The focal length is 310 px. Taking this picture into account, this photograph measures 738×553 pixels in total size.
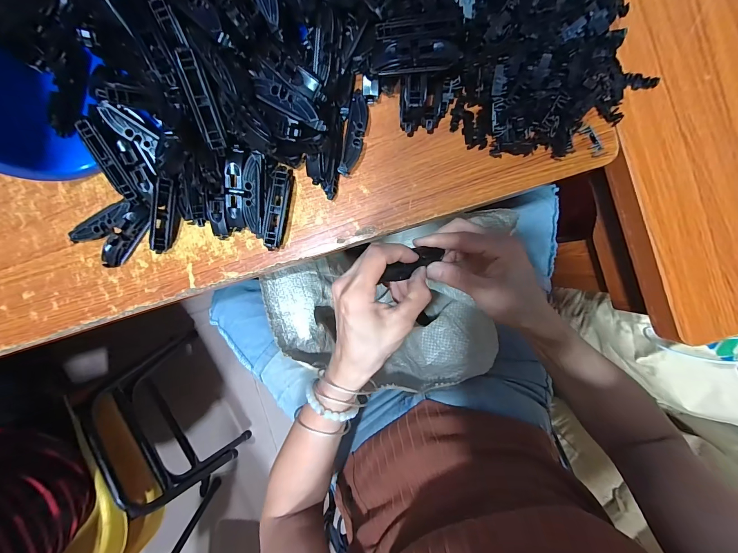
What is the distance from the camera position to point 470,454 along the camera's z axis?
30.7 centimetres

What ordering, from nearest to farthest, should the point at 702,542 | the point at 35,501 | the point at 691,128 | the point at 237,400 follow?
the point at 702,542 < the point at 691,128 < the point at 35,501 < the point at 237,400

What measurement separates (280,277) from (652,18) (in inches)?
19.30

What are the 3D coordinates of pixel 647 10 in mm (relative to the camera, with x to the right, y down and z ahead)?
(269, -257, 299)

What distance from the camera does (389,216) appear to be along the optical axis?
12.61 inches

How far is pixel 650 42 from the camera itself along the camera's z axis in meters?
0.302

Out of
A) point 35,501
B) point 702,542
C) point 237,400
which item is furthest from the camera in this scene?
point 237,400

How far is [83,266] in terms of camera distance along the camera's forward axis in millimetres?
337

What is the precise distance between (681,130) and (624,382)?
0.252 m

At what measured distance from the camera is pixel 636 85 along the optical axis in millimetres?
300

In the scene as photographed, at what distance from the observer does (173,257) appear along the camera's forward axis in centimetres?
33.1

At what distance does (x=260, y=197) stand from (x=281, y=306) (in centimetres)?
17.3

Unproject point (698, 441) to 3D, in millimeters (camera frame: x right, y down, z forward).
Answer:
(647, 325, 610)

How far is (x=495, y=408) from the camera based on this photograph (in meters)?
0.374

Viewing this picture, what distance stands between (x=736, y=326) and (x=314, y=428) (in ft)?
1.393

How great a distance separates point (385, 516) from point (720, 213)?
0.437 meters

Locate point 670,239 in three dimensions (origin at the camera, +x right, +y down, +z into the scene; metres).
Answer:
(0.297, -0.036, 0.306)

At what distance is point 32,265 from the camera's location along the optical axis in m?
0.339

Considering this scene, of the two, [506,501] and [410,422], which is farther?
[410,422]

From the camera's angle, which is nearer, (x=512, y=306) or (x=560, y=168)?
(x=512, y=306)

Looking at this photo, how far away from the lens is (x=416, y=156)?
31.7 cm

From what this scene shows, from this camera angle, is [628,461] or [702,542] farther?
[628,461]

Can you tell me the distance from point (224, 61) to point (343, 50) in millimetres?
102
